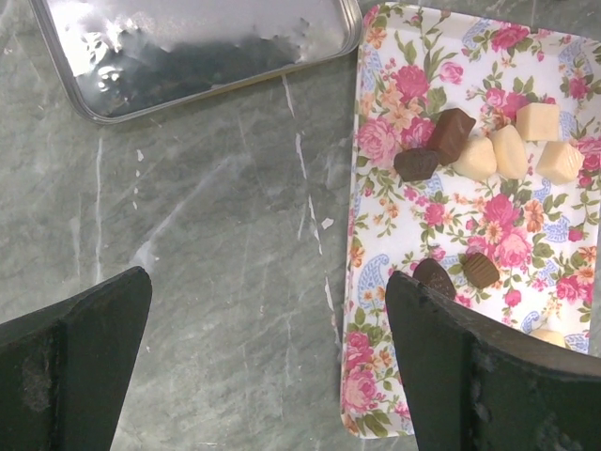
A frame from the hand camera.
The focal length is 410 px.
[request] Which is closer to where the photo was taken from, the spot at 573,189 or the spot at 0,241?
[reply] The spot at 0,241
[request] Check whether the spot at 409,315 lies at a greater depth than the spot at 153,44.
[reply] No
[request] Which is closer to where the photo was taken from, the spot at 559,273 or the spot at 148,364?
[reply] The spot at 148,364
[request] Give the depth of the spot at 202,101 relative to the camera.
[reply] 25.2 centimetres
